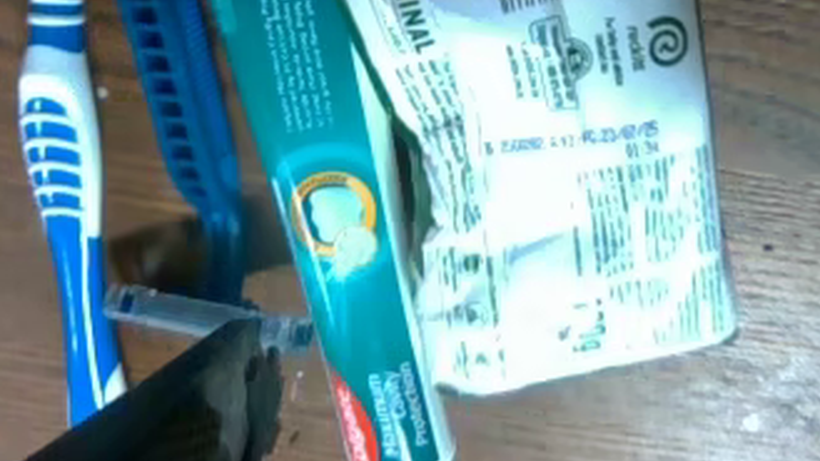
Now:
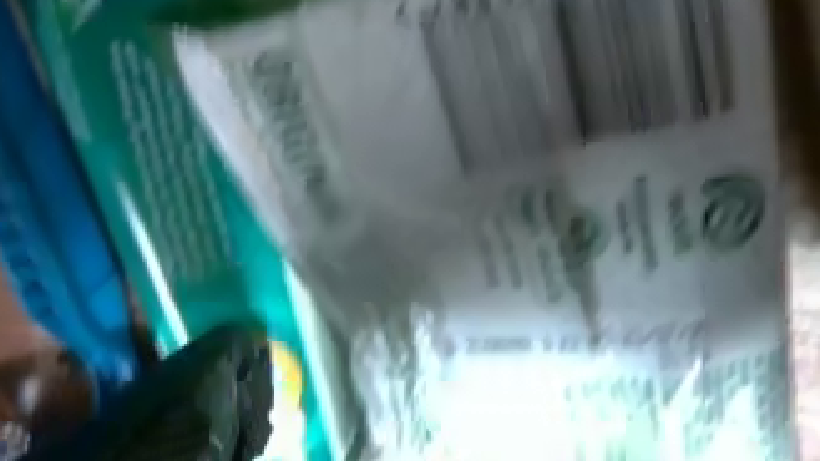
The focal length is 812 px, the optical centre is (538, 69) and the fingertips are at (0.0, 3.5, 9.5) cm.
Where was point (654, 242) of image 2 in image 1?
[620, 63]
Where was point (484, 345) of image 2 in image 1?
[512, 145]
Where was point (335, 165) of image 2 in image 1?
[425, 9]
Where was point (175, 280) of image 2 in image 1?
[288, 135]
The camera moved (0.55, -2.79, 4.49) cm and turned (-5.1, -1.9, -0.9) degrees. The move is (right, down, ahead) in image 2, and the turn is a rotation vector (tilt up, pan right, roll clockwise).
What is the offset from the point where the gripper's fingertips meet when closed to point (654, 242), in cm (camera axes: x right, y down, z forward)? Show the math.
Same point in image 1: (620, 63)
Lens distortion: small
With the camera's turn undone = (620, 63) rotated by (5.1, 1.9, 0.9) degrees = (648, -8)
Disparity in y = -8 - 242 = -250 px
Pixels from centre = -8 - 69 = -77 px
Depth = (focal length * move down - pixels from centre * move ahead) / disparity = (812 * (-2.79) - (-77) * 4.49) / (-250) = (-2265.48 - (-345.73)) / (-250) = -1919.75 / (-250) = 7.7 cm
Right of the camera = (x - centre x) * depth / focal length = (654 - 538) * 7.7 / 812 = 1.1 cm
Down from the camera = (y - centre y) * depth / focal length = (242 - 69) * 7.7 / 812 = 1.6 cm
From the fingertips = (right, down, depth) - fingertips = (1.1, 1.6, 7.7) - (0.0, 3.5, 9.5) = (1.1, -1.9, -1.8) cm
Between the fingers? no
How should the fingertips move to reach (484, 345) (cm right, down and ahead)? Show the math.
Same point in image 1: (512, 145)
Lens distortion: small
With the camera's turn undone = (512, 145) rotated by (5.1, 1.9, 0.9) degrees = (538, 72)
Disparity in y = 72 - 345 = -273 px
Pixels from centre = 72 - 69 = 3 px
Depth = (focal length * move down - pixels from centre * move ahead) / disparity = (812 * (-2.79) - 3 * 4.49) / (-273) = (-2265.48 - 13.47) / (-273) = -2278.95 / (-273) = 8.3 cm
Right of the camera = (x - centre x) * depth / focal length = (484 - 538) * 8.3 / 812 = -0.6 cm
Down from the camera = (y - centre y) * depth / focal length = (345 - 69) * 8.3 / 812 = 2.8 cm
From the fingertips = (right, down, depth) - fingertips = (-0.6, 2.8, 8.3) - (0.0, 3.5, 9.5) = (-0.6, -0.7, -1.2) cm
Between the fingers? maybe
